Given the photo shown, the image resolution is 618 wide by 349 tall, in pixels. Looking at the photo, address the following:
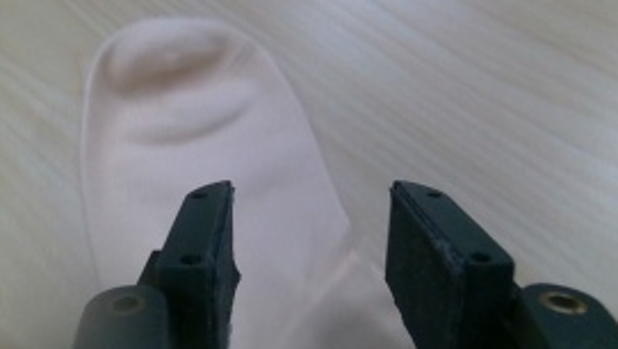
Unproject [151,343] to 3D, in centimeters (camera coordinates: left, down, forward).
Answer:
(2.0, 2.1, 6.0)

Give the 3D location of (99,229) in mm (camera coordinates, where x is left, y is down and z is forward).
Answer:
(69, 18, 156)

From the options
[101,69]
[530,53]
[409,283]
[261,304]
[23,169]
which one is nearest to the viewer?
[409,283]

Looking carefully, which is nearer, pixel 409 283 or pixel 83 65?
pixel 409 283

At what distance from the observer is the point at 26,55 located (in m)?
0.201

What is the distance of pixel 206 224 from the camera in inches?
3.39

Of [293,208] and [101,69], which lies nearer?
[293,208]

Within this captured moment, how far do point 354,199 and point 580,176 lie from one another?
8.4 centimetres

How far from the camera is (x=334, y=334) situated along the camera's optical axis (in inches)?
5.66

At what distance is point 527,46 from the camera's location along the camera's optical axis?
0.758 feet

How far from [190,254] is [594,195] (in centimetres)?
16.1

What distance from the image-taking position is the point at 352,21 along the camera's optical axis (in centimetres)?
23.2

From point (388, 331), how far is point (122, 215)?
0.093m

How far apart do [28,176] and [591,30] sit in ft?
0.820

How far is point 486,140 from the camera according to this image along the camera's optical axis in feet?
0.640

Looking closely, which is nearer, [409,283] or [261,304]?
[409,283]

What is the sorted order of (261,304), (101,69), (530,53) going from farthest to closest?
1. (530,53)
2. (101,69)
3. (261,304)

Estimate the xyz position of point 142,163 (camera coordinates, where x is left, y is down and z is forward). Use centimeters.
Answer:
(6.0, -0.4, 17.4)

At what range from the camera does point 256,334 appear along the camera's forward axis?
0.141 m

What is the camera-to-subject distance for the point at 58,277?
14.5 centimetres

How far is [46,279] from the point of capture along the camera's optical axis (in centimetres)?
14.5

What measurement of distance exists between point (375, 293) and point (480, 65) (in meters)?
0.120

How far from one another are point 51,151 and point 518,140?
175 mm
